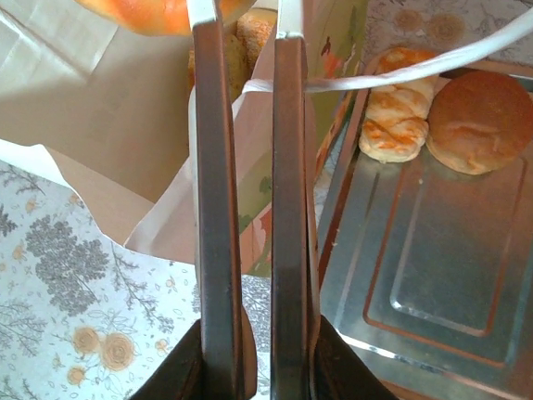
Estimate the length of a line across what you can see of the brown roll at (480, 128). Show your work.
Actual span ≈ 9.4 cm
Opposite edges: (470, 173), (493, 72)
Span in pixels = √((493 − 470)² + (173 − 72)²) = 104 px
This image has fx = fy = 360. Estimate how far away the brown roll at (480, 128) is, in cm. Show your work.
Depth = focal length × actual span ÷ span in pixels = 360 × 9.4 ÷ 104 = 32.5 cm
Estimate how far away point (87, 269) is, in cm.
41.5
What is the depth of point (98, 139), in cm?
21.6
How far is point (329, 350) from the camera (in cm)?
7.9
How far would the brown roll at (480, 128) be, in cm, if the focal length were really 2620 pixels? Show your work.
Depth = focal length × actual span ÷ span in pixels = 2620 × 9.4 ÷ 104 = 236.8 cm
